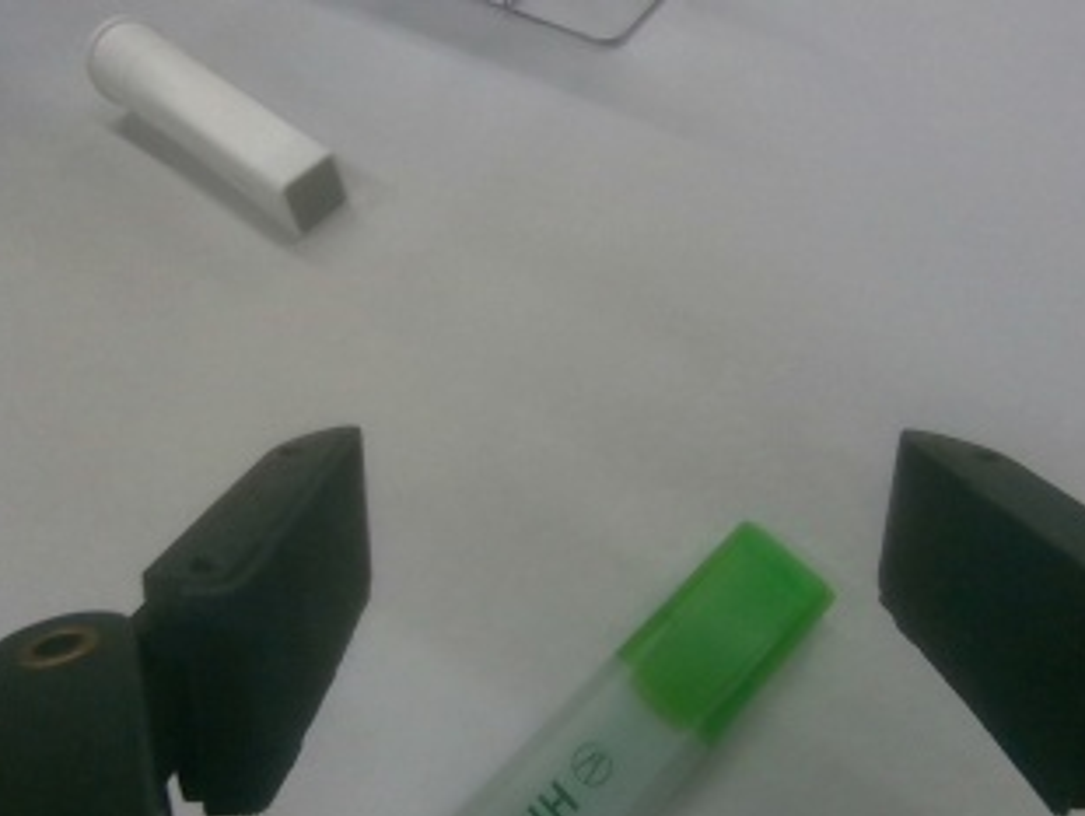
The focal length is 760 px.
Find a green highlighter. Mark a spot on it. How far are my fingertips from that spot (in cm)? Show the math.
Where the fingertips would meet: pixel (615, 464), depth ≈ 11.2 cm
Green highlighter: pixel (638, 719), depth ≈ 13.7 cm
Ahead = object depth - fingertip depth = 13.7 - 11.2 = 2.5 cm
Right of the fingertips ≈ 0.6 cm
Down from the fingertips ≈ 4.8 cm
Straight-line distance = √(ahead² + right² + down²) = √(2.5² + 0.6² + 4.8²) = 5.4 cm
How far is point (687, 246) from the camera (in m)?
0.209
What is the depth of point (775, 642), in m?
0.142
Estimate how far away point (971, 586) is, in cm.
7.7
